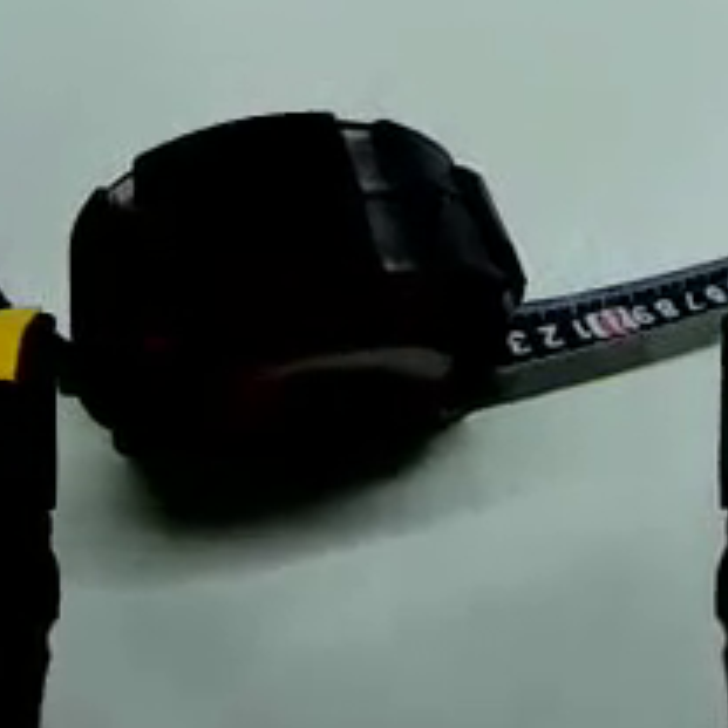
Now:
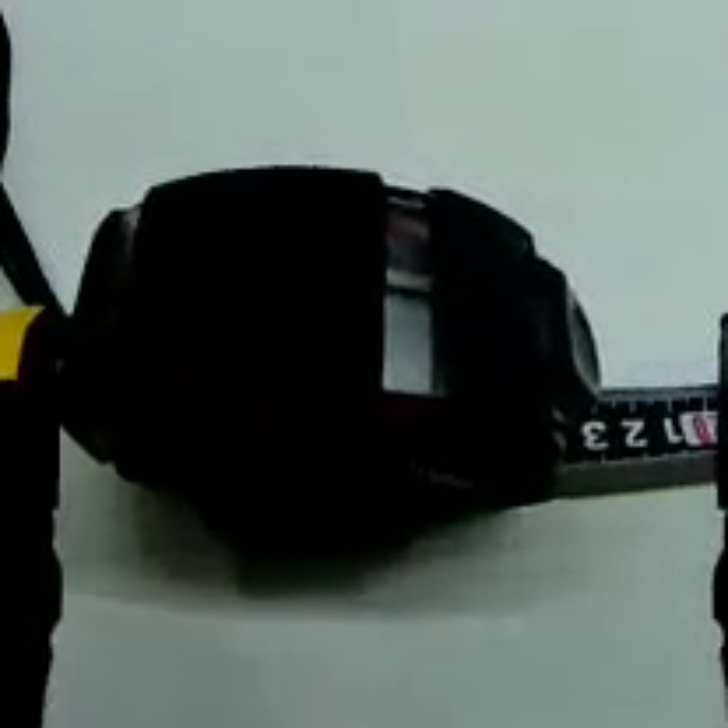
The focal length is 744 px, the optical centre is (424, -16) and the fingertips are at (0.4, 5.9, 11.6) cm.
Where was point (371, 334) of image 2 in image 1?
[362, 235]
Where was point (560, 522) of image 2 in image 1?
[502, 425]
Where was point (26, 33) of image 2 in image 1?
out of view
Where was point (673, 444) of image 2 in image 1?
[585, 339]
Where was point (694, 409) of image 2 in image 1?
[596, 310]
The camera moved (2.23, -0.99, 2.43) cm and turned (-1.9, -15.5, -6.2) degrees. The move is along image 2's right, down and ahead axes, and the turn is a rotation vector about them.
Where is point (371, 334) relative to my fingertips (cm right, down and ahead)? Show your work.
In image 1: (362, 235)
Lens distortion: large, but it mostly cancels out here
Without the rotation = (362, 235) rotated by (1.9, 15.5, 6.2) degrees = (539, 213)
Parallax in x = 539 − 371 = 168 px
Pixels from centre = 539 − 424 = 115 px
Depth = (focal length × move right − pixels from centre × move ahead) ÷ parallax = (744 × 2.23 − 115 × 2.43) ÷ 168 = (1659.12 − 279.45) ÷ 168 = 1379.67 ÷ 168 = 8.2 cm
Right of the camera ≈ -0.6 cm
Down from the camera ≈ 4.2 cm
Offset = (right, down, depth) − fingertips = (-0.6, 4.2, 8.2) − (0.4, 5.9, 11.6) = (-1.0, -1.7, -3.4) cm
Would the fingertips close on that exact spot? maybe
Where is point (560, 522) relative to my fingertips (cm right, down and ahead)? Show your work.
In image 1: (502, 425)
Lens distortion: too large to triangulate
Estimated depth ≈ 13.1 cm
Right of the camera ≈ 3.0 cm
Down from the camera ≈ 11.9 cm
Offset = (right, down, depth) − fingertips = (3.0, 11.9, 13.1) − (0.4, 5.9, 11.6) = (2.6, 6.0, 1.5) cm
Would the fingertips close on that exact spot? no
